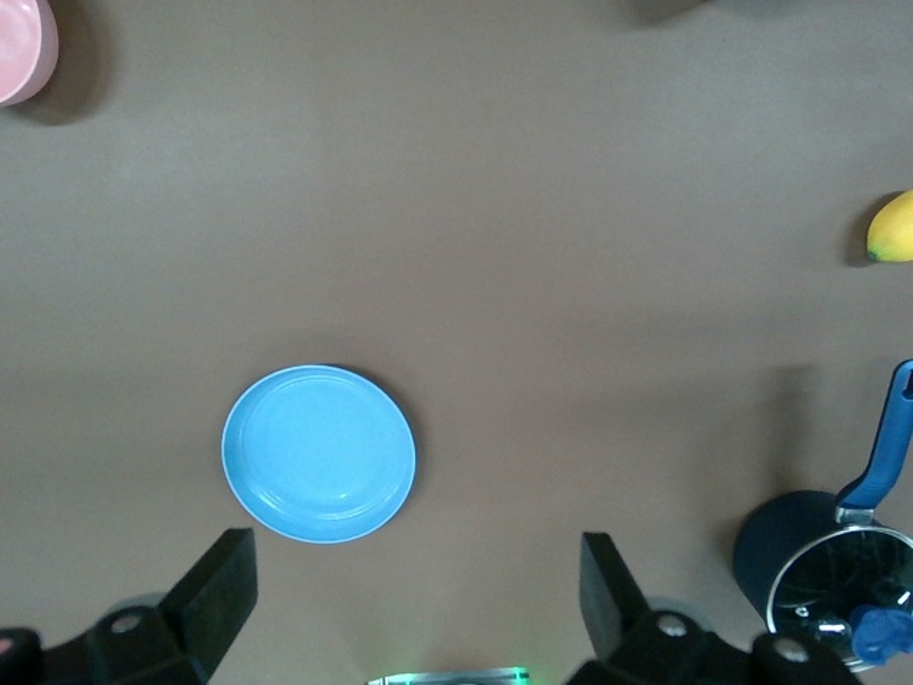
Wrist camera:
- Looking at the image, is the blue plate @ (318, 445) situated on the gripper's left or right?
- left
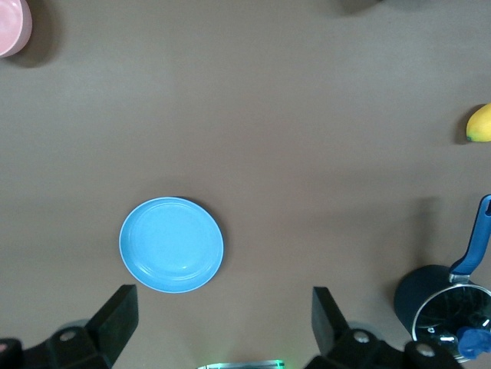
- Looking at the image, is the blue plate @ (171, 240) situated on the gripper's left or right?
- left
